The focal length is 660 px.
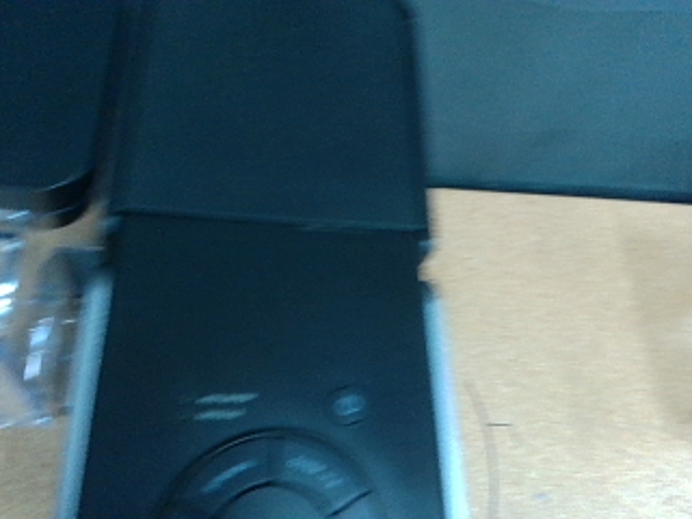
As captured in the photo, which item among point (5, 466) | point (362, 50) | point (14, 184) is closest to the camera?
point (14, 184)

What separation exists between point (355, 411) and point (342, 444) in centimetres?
1.1

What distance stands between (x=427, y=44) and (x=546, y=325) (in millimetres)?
274

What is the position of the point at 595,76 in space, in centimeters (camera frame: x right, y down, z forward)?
(20.8, -15.9, 58.1)

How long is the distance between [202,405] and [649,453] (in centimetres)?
50.0

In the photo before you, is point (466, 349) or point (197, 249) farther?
point (466, 349)

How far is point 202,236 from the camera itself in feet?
0.738

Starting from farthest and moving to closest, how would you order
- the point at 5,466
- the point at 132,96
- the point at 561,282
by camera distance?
the point at 561,282 → the point at 5,466 → the point at 132,96

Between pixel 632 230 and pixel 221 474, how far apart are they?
60.1 cm

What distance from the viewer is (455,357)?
572mm

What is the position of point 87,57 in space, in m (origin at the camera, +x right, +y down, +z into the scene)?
(-0.099, -0.074, 0.245)

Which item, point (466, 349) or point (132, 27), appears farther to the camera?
point (466, 349)

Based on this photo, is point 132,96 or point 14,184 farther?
point 132,96

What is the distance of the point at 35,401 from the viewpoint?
0.298m

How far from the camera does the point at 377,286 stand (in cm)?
23.3

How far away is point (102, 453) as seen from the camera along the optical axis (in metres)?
0.188

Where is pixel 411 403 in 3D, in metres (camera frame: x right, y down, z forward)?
(0.018, 0.047, 0.218)

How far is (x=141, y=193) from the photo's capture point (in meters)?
0.227

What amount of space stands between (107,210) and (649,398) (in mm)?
536

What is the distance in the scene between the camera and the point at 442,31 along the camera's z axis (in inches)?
20.21

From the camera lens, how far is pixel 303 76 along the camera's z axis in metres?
0.267

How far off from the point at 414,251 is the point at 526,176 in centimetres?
47.0

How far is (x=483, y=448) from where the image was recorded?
1.778ft
